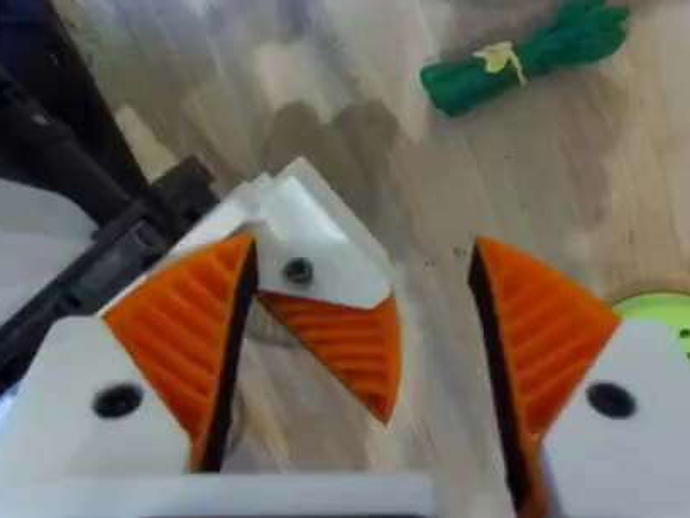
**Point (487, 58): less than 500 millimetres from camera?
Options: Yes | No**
Yes

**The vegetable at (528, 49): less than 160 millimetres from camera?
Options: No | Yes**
No

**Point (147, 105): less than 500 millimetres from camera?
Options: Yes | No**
Yes

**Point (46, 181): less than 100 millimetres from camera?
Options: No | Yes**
No

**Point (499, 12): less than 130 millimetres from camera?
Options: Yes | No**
No

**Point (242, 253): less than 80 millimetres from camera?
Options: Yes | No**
No

